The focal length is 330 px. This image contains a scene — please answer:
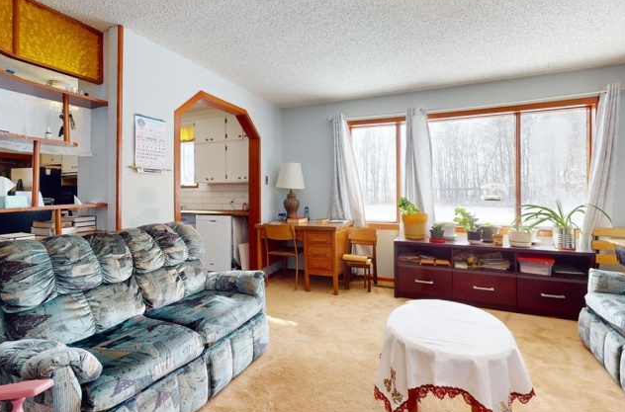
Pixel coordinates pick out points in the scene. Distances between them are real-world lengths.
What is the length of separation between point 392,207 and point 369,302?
1409 mm

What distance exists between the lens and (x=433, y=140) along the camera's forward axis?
164 inches

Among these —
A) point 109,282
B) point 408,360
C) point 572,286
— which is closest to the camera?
point 408,360

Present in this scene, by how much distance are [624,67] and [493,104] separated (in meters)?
1.15

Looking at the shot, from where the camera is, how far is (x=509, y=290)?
3.34m

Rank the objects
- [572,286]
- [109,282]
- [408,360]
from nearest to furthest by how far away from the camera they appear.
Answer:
1. [408,360]
2. [109,282]
3. [572,286]

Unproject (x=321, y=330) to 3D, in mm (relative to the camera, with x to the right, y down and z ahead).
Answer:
(76, 1071, 2925)

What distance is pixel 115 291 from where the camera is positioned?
2.02m

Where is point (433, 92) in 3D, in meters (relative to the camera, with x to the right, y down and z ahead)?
(1.51, -1.44, 4.07)

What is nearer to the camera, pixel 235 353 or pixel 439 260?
pixel 235 353

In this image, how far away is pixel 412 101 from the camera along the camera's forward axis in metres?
4.18

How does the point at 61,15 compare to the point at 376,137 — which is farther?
the point at 376,137

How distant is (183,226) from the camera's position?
2.71 m

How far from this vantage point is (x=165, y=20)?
232 centimetres

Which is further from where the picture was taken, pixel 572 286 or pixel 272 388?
pixel 572 286

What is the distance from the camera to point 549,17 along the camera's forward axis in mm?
2352

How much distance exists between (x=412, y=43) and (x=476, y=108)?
1.55 m

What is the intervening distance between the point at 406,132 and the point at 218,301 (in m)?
3.04

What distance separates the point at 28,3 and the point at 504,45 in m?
3.66

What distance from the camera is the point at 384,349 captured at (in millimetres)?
1670

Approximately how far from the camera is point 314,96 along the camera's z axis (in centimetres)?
432

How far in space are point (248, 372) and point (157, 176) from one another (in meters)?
1.78

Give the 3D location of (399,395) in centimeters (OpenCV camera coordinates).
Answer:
(38, 83, 151)
